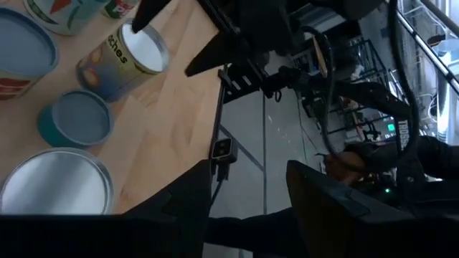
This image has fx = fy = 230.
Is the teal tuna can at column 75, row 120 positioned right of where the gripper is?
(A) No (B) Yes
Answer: A
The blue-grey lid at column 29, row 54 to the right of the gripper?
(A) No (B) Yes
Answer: A
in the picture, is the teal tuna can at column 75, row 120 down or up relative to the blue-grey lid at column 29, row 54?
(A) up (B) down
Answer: B
